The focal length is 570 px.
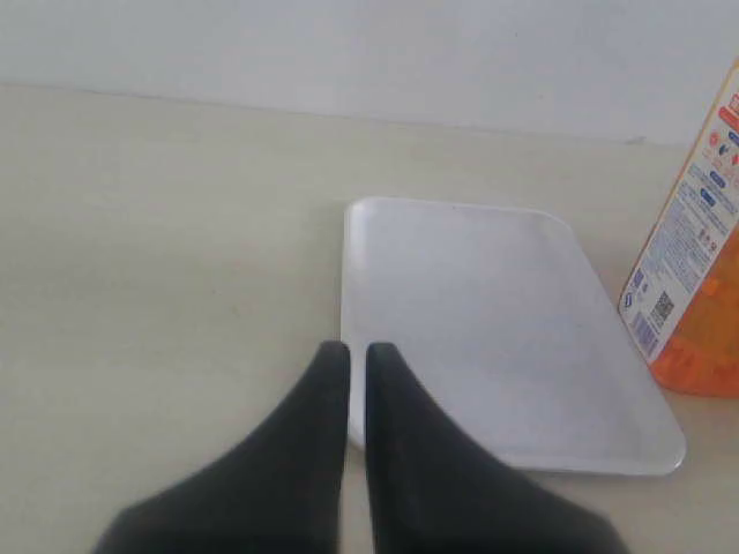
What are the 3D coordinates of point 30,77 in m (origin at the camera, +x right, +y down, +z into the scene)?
(-0.382, -0.197, 0.652)

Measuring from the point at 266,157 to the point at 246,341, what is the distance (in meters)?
0.262

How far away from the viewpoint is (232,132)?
2.026 feet

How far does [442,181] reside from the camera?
0.573 m

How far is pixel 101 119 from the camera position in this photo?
609mm

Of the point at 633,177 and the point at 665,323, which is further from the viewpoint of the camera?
the point at 633,177

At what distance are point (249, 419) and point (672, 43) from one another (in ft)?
1.914

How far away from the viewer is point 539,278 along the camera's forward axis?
17.64 inches

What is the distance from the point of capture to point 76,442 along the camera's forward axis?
296 mm

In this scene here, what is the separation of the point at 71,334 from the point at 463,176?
387 millimetres

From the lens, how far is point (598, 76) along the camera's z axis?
2.096 feet

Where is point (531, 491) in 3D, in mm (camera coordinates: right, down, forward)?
(18, 26, 63)

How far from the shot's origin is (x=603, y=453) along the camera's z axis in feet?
1.060

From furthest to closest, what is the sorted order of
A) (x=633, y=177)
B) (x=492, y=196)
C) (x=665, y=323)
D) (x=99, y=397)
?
(x=633, y=177), (x=492, y=196), (x=665, y=323), (x=99, y=397)

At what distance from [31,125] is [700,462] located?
0.637m

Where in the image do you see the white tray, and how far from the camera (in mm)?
(497,335), 392 mm

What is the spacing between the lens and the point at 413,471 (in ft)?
0.224

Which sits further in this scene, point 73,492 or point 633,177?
point 633,177
